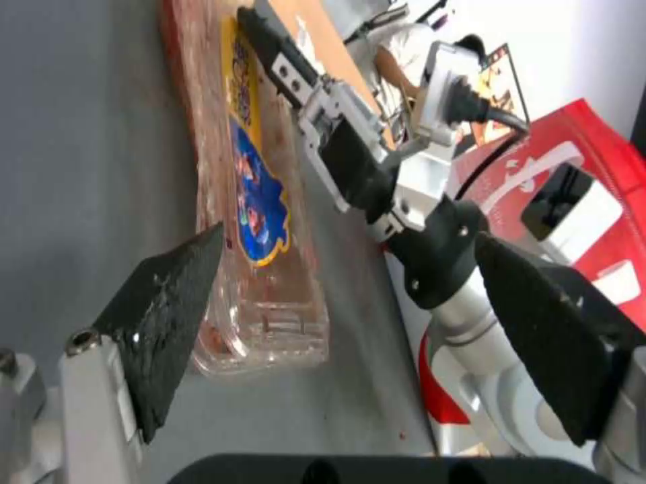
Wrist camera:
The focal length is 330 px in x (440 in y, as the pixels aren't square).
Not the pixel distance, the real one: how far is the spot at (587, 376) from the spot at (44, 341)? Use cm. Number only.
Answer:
16.3
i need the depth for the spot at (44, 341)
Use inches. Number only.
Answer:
4.4
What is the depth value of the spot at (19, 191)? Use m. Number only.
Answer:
0.118
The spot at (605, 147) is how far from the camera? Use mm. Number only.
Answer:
309
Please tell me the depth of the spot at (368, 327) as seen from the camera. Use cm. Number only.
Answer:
34.5
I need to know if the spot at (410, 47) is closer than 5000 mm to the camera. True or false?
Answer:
True
